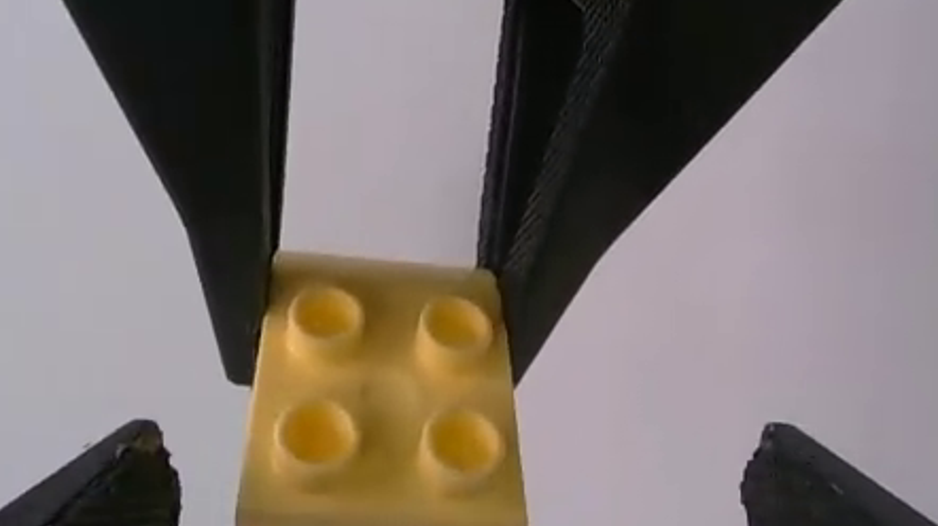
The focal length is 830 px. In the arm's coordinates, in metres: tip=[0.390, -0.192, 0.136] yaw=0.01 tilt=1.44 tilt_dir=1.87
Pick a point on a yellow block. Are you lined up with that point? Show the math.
Yellow block: pixel (380, 423)
Spot straight below the gripper: (455, 467)
Offset right in the picture ≈ 0.002 m
Offset up in the picture ≈ 0.002 m
Picture right, in the arm's axes = (cos(yaw), sin(yaw)) = (cos(0.01), sin(0.01)) = (1.000, 0.010)
Picture up, in the arm's axes = (-sin(yaw), cos(yaw)) = (-0.010, 1.000)
Move = offset right × picture right + offset up × picture up = 0.002 × (1.000, 0.010) + 0.002 × (-0.010, 1.000) = (0.002, 0.002) m
Target = tip + move = (0.390, -0.192) + (0.002, 0.002) = (0.392, -0.190) m
Distance to move = √(0.002² + 0.002²) = 0.003 m
Lined up (within 0.02 m)? 0.003 < 0.02, so yes
